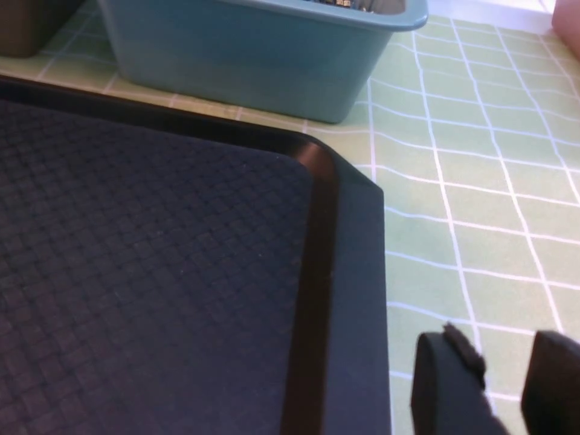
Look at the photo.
> How far away does pixel (43, 213) sit from the point where this was shot? Measure in cm. Use a full sentence.
The picture puts pixel (43, 213) at a depth of 30.0 cm.
> Camera-to-pixel (191, 102) range? Measure in cm. Use a full sentence.
From the viewpoint of this photo, pixel (191, 102) is 40.5 cm away.
> Tell me: pixel (550, 282) or pixel (411, 45), which is nearer the camera? Use a full sentence.
In this photo, of pixel (550, 282) and pixel (411, 45), the one closer to the camera is pixel (550, 282).
> distance camera pixel (270, 260)
Measure in cm. Use a full sentence.
Pixel (270, 260) is at a depth of 29.9 cm.
> What distance separates pixel (429, 183) from the camera? Measure in cm. Use a full sentence.
Pixel (429, 183) is at a depth of 37.2 cm.
> How distant is pixel (467, 79) from pixel (429, 183)? Measure in cm. Use a full sentence.
From pixel (429, 183) to pixel (467, 79) it is 16.8 cm.
